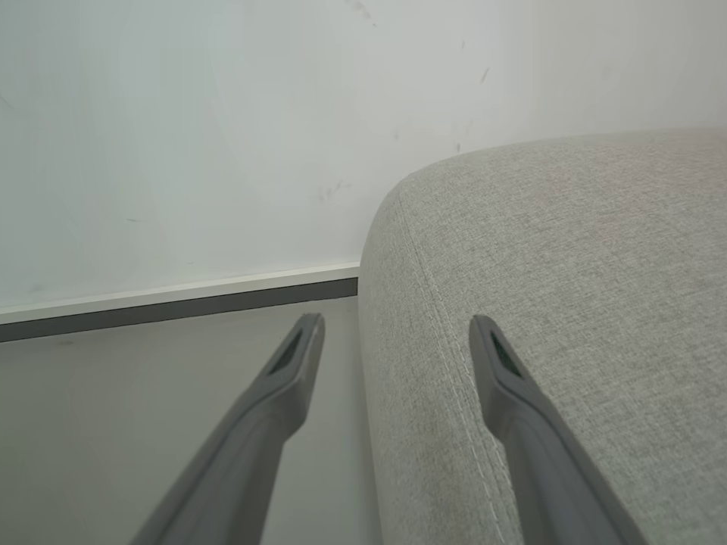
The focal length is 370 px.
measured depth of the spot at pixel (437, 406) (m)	0.156
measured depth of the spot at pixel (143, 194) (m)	0.556
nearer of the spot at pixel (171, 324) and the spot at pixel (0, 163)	spot at pixel (0, 163)
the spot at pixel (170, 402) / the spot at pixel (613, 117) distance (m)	0.782
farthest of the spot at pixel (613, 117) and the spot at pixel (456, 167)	spot at pixel (613, 117)
